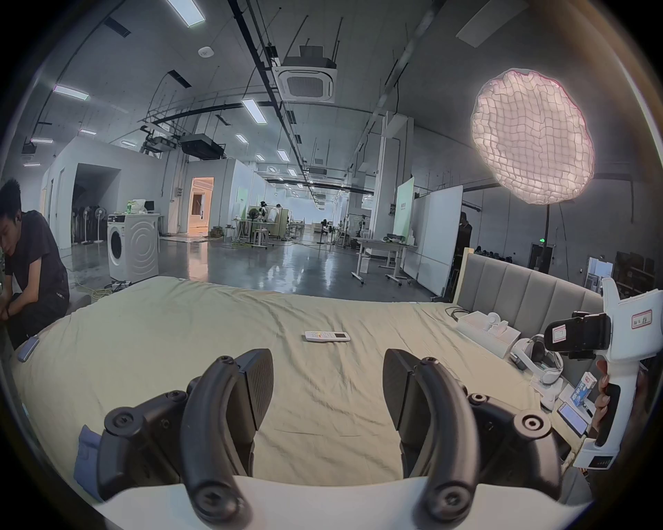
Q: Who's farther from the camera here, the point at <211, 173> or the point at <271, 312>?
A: point at <211, 173>
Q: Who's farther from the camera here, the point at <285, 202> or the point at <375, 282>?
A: point at <285, 202>
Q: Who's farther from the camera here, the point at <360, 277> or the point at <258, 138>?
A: point at <258, 138>
